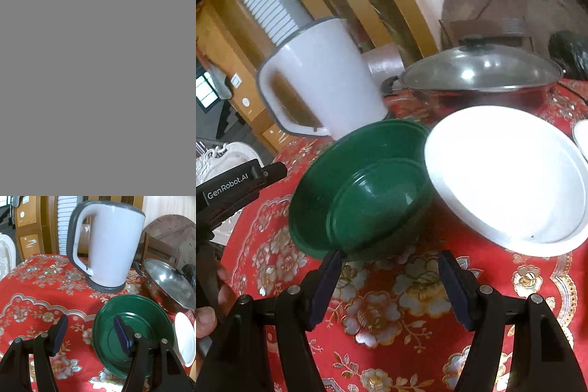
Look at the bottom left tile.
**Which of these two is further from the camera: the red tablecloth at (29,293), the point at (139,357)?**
red tablecloth at (29,293)

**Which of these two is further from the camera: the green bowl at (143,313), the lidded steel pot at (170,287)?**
lidded steel pot

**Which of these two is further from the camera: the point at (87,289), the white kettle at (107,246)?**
point at (87,289)

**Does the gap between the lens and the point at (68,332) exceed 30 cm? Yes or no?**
No

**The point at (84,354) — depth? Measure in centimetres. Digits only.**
15.8

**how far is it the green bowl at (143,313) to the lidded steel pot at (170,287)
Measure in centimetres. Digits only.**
22.8

